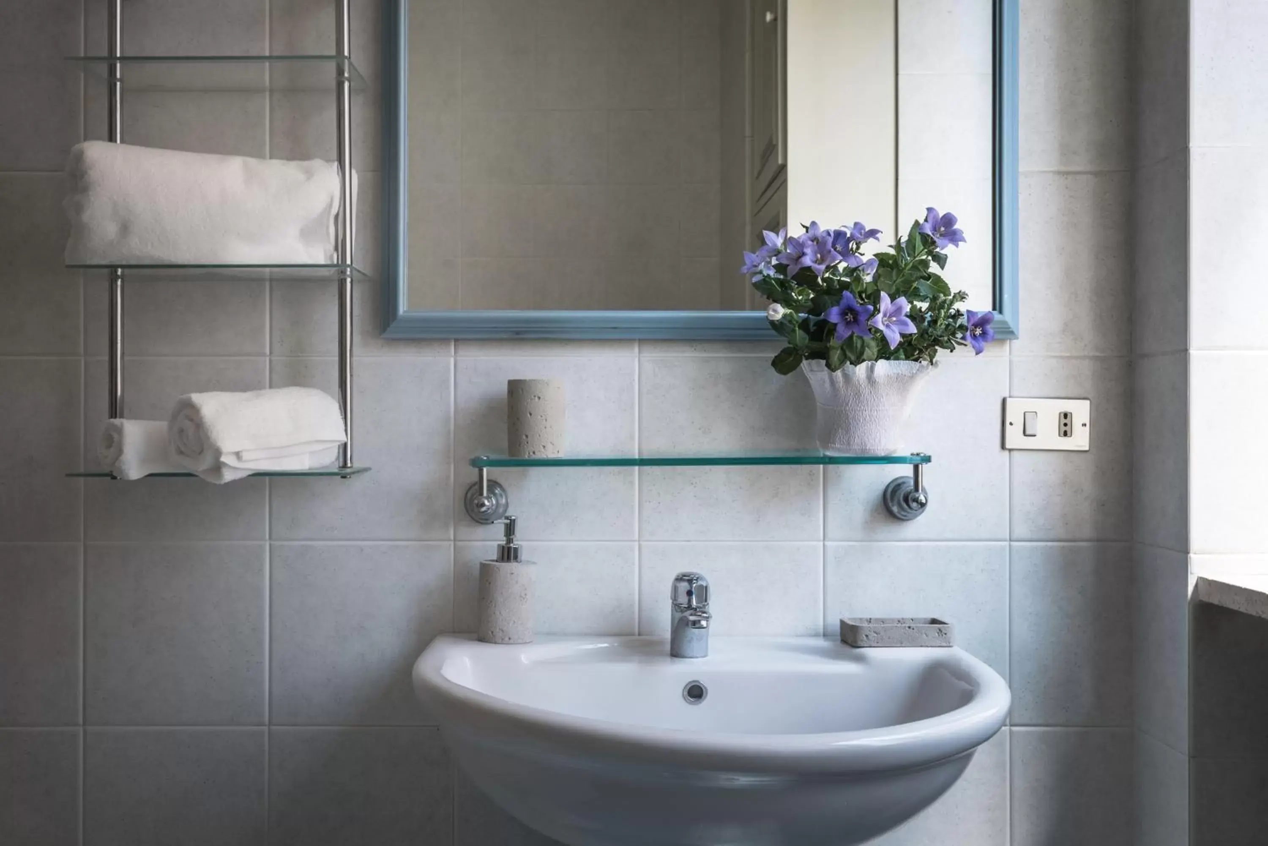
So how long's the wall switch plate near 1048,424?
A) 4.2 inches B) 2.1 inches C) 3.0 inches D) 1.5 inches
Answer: A
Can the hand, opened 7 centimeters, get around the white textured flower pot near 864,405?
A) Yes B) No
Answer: B
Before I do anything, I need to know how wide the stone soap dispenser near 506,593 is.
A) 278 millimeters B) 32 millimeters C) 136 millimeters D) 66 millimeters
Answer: D
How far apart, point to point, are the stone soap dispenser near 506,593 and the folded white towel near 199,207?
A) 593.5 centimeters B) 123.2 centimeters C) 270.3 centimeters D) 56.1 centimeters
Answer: D
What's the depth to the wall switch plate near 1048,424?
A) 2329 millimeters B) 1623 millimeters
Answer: B
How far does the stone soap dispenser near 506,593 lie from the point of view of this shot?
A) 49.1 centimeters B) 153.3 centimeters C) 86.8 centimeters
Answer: B
